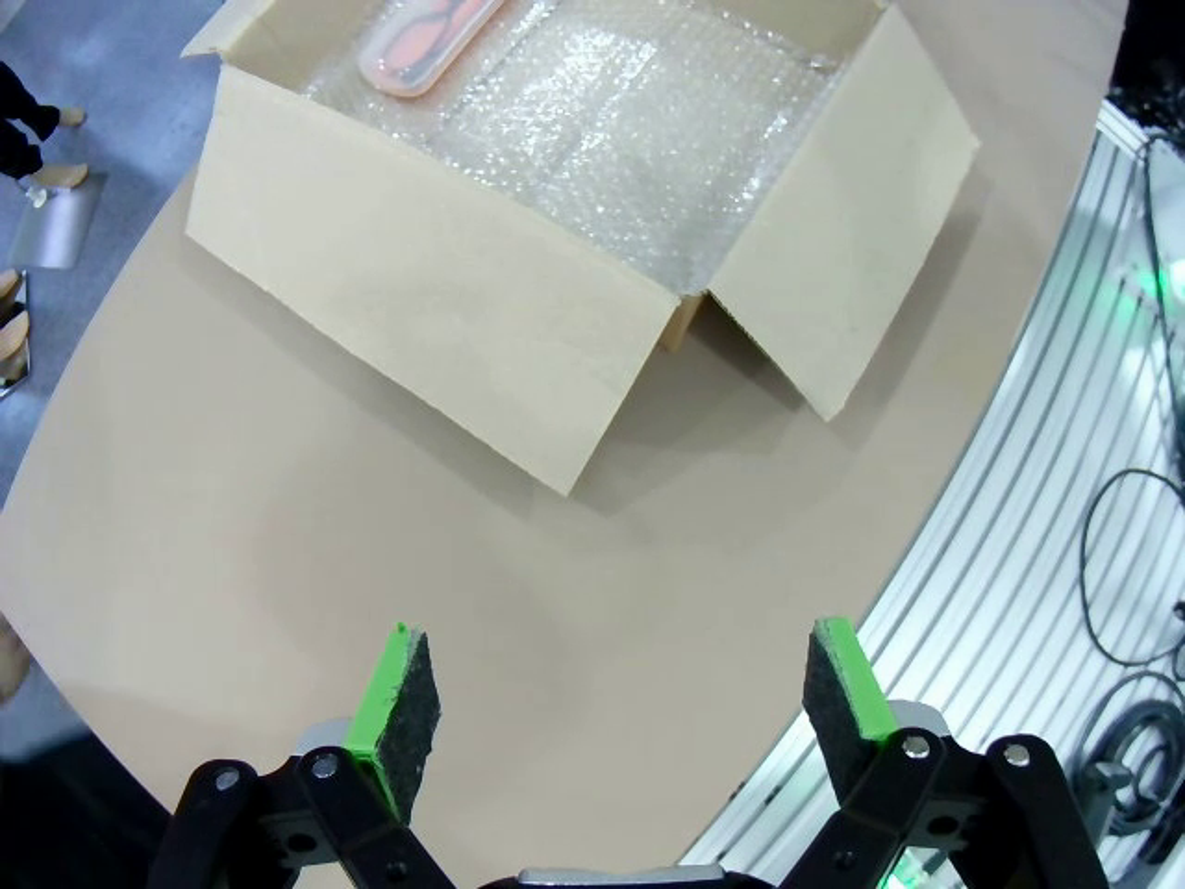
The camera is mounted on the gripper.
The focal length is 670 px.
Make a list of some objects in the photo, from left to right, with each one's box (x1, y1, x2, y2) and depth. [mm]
- open cardboard box: [185, 0, 978, 495], 343 mm
- clear bubble wrap: [304, 0, 839, 294], 414 mm
- clear plastic case: [357, 0, 504, 98], 410 mm

